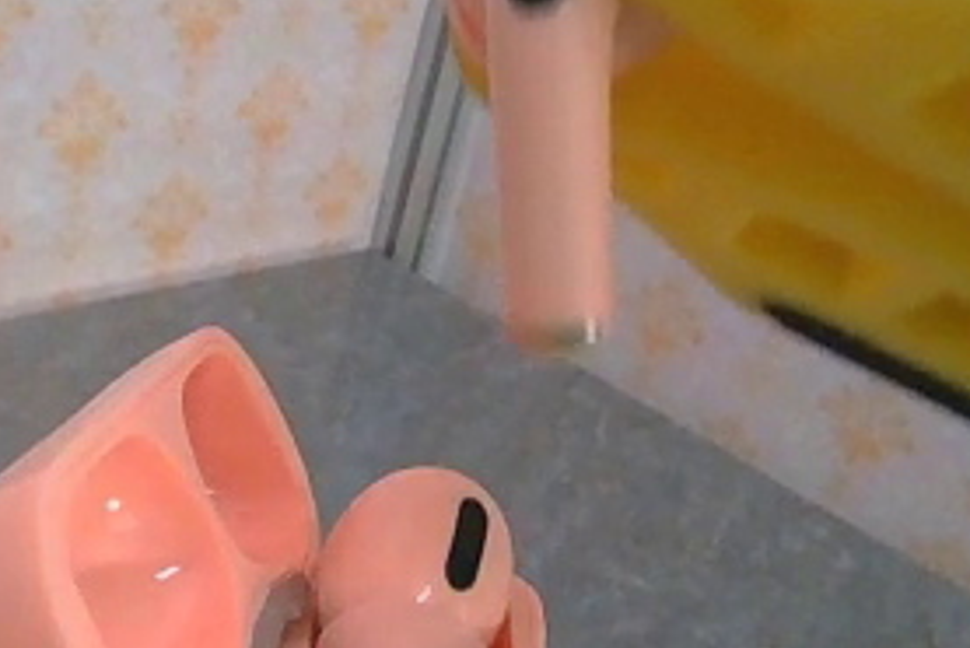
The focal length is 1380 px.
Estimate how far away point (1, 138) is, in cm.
70.2
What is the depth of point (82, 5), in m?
0.699
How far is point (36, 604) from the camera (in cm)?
6.7
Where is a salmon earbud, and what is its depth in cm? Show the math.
Pixel: (414, 565)
Edge pixels: (313, 579), (513, 579)
Size in the image = 513 - 313 = 200 px
Actual size ~ 1.5 cm
Depth = focal length * actual size / size in the image = 1380 * 1.5 / 200 = 10.3 cm
